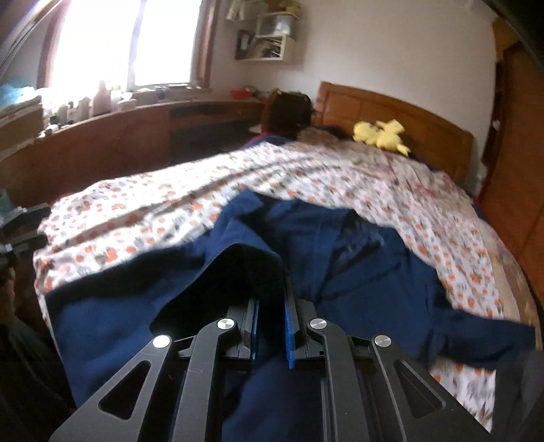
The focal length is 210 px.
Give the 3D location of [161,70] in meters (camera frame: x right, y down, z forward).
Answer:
(-0.957, -1.392, 1.211)

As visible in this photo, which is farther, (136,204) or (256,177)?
(256,177)

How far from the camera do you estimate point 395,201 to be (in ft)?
2.31

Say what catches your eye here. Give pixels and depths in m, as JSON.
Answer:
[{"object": "jacket", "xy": [373, 272], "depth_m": 0.379}]

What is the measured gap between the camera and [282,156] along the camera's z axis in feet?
3.30

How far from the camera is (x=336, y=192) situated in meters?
0.70

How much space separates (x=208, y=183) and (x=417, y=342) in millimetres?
620

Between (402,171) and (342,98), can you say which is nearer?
(402,171)

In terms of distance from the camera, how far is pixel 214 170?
0.74 meters

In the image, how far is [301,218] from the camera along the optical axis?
498mm

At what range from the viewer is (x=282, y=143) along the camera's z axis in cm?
121.9

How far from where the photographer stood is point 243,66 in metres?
1.78

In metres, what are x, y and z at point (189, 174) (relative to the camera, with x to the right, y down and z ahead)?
(-0.296, -0.205, 0.690)

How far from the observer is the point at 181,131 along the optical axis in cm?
120.6

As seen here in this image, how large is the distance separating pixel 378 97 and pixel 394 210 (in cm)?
141.9

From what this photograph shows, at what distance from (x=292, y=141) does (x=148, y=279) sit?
4.103 feet

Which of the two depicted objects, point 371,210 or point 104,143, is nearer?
point 371,210

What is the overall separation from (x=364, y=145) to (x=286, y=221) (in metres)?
1.30
